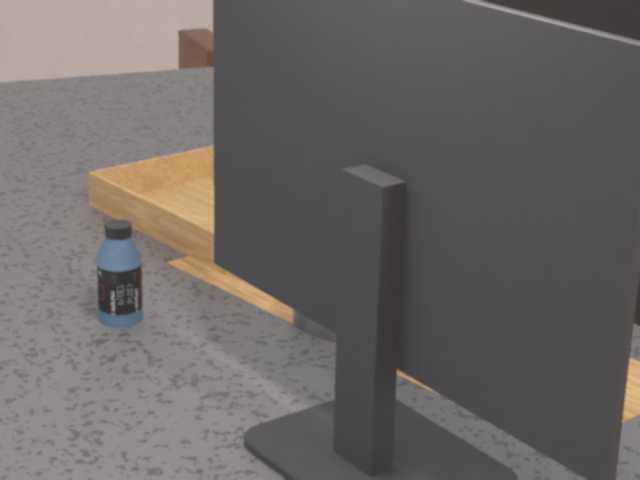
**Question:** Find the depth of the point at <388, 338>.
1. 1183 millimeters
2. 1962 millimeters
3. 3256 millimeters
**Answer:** 1

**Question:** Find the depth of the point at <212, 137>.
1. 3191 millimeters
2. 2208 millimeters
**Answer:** 2

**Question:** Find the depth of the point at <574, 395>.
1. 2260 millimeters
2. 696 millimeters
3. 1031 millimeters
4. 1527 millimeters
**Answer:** 3

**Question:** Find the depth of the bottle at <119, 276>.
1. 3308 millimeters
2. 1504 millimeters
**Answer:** 2

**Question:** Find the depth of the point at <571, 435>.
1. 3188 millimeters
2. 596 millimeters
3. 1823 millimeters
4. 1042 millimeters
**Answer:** 4

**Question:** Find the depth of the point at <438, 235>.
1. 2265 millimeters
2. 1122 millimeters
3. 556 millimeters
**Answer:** 2

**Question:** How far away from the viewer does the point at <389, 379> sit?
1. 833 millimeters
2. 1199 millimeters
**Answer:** 2

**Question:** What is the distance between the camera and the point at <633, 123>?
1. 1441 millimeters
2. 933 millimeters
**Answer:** 2

